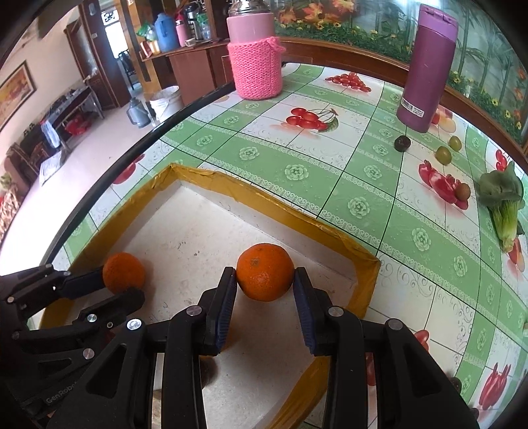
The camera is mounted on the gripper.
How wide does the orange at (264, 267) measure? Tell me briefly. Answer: The real-world width of the orange at (264, 267) is close to 3.2 centimeters.
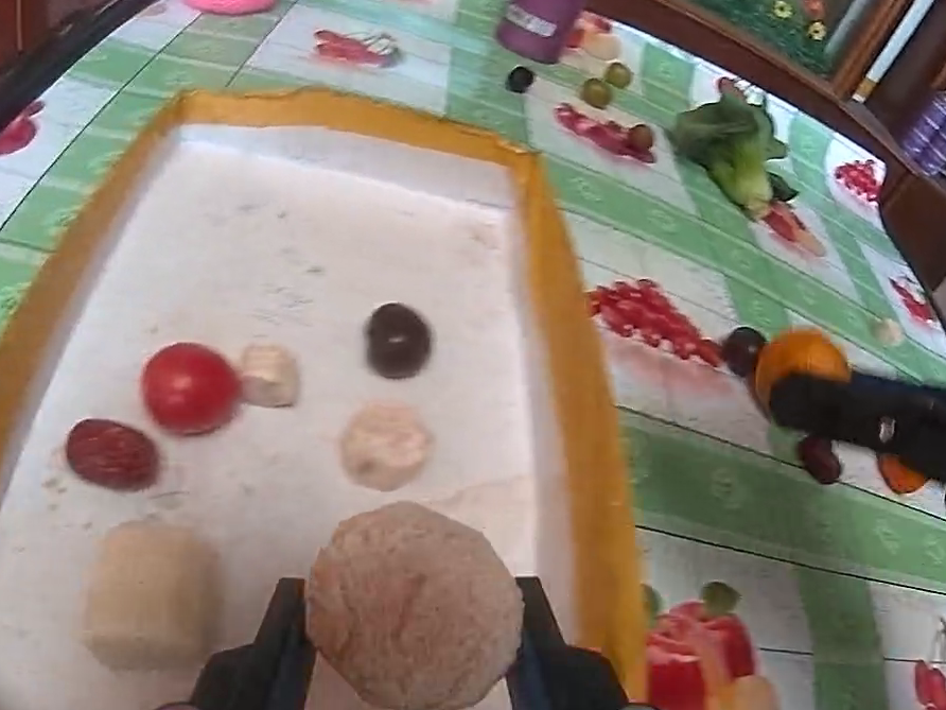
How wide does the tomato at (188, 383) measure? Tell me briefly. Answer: The real-world width of the tomato at (188, 383) is close to 3.2 centimeters.
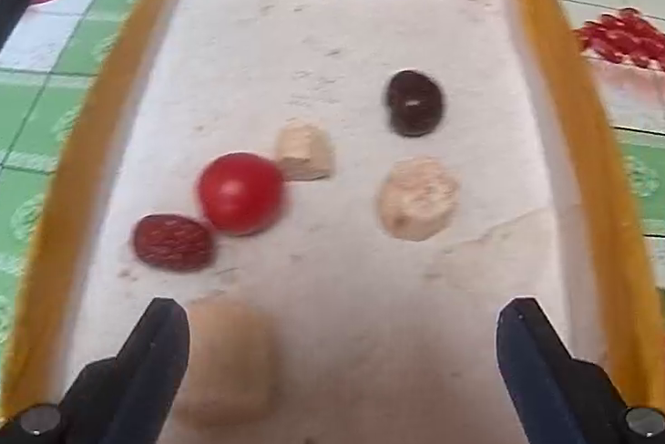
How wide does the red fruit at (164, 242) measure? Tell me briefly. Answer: The real-world width of the red fruit at (164, 242) is close to 2.0 centimeters.
